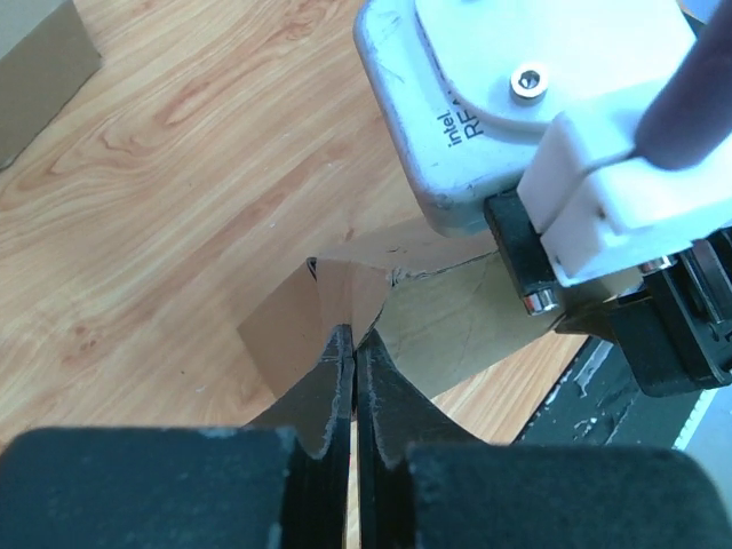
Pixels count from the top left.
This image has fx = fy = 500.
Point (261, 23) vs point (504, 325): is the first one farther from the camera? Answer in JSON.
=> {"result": true}
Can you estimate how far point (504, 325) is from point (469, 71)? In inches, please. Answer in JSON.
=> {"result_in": 5.1}
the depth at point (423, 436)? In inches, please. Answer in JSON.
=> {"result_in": 2.9}
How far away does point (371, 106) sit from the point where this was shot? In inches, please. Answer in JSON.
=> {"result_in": 16.3}
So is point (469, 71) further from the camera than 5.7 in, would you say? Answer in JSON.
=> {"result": false}
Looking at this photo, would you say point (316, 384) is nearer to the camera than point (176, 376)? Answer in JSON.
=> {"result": true}
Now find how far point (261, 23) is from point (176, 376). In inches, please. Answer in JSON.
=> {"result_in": 11.2}
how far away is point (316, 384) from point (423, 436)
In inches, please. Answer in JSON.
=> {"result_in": 1.2}
